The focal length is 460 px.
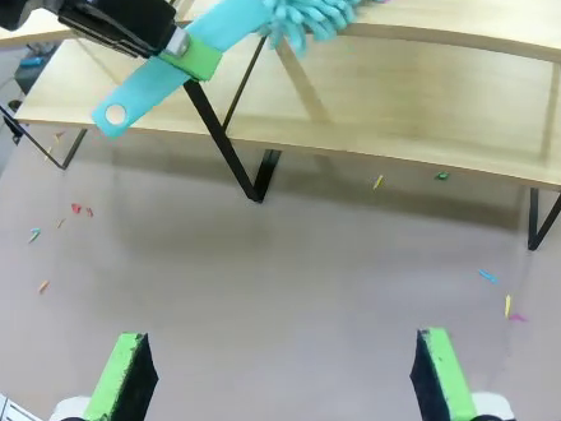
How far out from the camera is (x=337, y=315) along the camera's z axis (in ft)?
1.90

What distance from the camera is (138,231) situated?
2.323 ft

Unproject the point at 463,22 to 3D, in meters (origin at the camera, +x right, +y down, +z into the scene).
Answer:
(0.139, -0.143, 0.311)

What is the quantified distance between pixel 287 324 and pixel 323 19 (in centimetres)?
39.8

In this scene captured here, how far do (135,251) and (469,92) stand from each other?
0.53 meters

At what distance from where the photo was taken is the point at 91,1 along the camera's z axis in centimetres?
20.4

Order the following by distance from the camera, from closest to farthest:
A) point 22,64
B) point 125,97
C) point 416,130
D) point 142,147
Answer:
point 125,97 → point 416,130 → point 142,147 → point 22,64

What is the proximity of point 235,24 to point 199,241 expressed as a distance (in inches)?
16.64

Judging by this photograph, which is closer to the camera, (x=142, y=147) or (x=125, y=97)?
(x=125, y=97)

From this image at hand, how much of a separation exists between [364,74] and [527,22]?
25.8 centimetres

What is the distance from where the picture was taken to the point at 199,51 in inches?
11.11

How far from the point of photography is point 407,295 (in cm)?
56.7

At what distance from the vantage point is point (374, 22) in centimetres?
32.8

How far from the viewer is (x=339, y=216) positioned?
2.101ft

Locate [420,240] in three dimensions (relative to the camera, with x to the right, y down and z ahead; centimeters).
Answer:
(18.7, 4.0, 59.6)

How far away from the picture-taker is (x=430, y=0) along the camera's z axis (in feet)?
1.08

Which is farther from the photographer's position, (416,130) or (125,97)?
(416,130)

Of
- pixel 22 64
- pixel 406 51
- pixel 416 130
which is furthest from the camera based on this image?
pixel 22 64

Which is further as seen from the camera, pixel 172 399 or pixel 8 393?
pixel 8 393

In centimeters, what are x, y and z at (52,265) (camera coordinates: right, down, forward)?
(-38.9, 9.4, 71.8)

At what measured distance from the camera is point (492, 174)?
1.458ft

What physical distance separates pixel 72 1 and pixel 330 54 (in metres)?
0.40

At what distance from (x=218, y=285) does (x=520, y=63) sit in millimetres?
497
